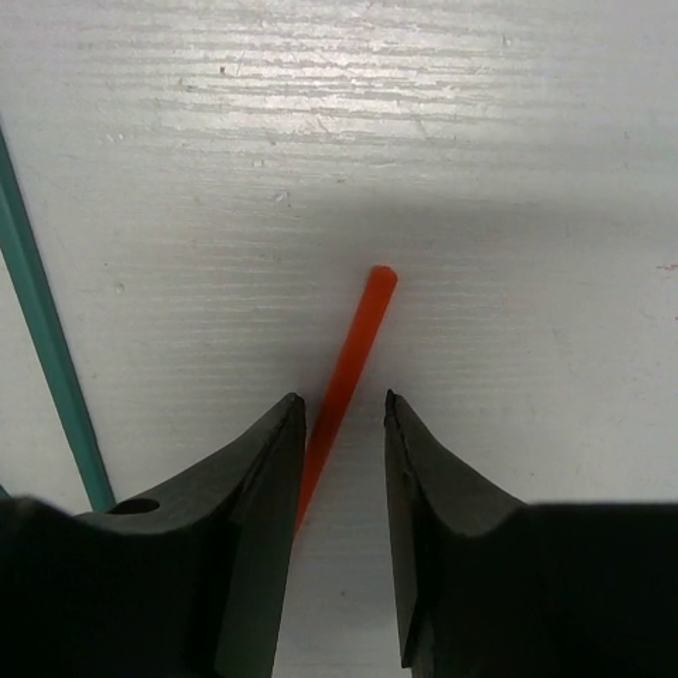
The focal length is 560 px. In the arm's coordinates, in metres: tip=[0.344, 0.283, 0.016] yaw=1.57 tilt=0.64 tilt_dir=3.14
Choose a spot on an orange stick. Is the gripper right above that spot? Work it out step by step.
Orange stick: at (353, 339)
Spot straight below the gripper: (344, 406)
Error right in the picture ≈ 0.002 m
Error up in the picture ≈ 0.018 m
Picture right, in the arm's axes = (cos(yaw), sin(yaw)) = (cos(1.57), sin(1.57)) = (0.001, 1.000)
Picture up, in the arm's axes = (-sin(yaw), cos(yaw)) = (-1.000, 0.001)
Move = error right × picture right + error up × picture up = 0.002 × (0.001, 1.000) + 0.018 × (-1.000, 0.001) = (-0.018, 0.002) m
Target = tip + move = (0.344, 0.283) + (-0.018, 0.002) = (0.326, 0.285) m
Length of the move = √((-0.018)² + 0.002²) = 0.018 m
Lined up (within 0.02 m)? 0.018 < 0.02, so yes
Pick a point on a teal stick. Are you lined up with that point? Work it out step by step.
Teal stick: at (14, 254)
Spot straight below the gripper: (344, 406)
Error right in the picture ≈ -0.083 m
Error up in the picture ≈ 0.040 m
Picture right, in the arm's axes = (cos(yaw), sin(yaw)) = (cos(1.57), sin(1.57)) = (0.001, 1.000)
Picture up, in the arm's axes = (-sin(yaw), cos(yaw)) = (-1.000, 0.001)
Move = error right × picture right + error up × picture up = -0.083 × (0.001, 1.000) + 0.040 × (-1.000, 0.001) = (-0.040, -0.083) m
Target = tip + move = (0.344, 0.283) + (-0.040, -0.083) = (0.304, 0.200) m
Length of the move = √((-0.040)² + (-0.083)²) = 0.092 m
Lined up (within 0.02 m)? 0.092 ≥ 0.02, so no
